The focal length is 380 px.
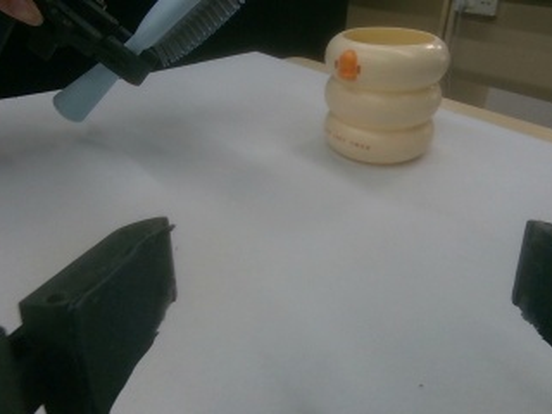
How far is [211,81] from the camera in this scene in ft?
1.736

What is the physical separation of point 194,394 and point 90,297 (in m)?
0.125

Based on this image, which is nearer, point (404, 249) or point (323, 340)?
point (323, 340)

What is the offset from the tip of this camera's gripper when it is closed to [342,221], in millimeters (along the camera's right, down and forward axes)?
(29, 4, 150)

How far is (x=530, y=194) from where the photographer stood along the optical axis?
279mm

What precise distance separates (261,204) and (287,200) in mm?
20

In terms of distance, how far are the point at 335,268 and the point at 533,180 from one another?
0.202m

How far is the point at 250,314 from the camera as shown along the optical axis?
0.201 m

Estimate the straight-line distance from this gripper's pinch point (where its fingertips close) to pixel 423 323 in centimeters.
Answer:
11.1

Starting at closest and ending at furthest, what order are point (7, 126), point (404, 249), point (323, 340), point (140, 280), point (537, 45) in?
point (140, 280)
point (323, 340)
point (404, 249)
point (7, 126)
point (537, 45)

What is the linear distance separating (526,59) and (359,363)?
5.552 ft

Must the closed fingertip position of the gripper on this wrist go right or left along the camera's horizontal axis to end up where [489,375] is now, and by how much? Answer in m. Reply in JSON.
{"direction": "right", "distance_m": 0.079}

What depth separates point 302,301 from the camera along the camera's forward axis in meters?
0.206

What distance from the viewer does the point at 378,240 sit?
0.800 ft

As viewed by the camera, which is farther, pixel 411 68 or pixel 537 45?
pixel 537 45

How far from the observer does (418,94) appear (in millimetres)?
289

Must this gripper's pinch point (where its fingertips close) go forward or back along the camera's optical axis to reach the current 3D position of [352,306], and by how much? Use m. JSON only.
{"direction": "forward", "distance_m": 0.090}

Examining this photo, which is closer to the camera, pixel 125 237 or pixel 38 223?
pixel 125 237

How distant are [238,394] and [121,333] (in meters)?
0.113

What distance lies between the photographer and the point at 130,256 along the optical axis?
0.239 ft

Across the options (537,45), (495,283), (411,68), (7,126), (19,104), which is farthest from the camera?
(537,45)

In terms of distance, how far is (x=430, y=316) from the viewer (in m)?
0.192

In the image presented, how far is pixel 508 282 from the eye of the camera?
0.682 ft

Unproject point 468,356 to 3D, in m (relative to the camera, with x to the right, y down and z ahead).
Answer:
(0.093, 0.072, 0.172)

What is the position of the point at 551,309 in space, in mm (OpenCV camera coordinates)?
(60, 22, 76)

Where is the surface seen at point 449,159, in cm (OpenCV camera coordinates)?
(15.8, -4.3, 32.8)

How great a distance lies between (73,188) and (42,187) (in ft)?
0.083
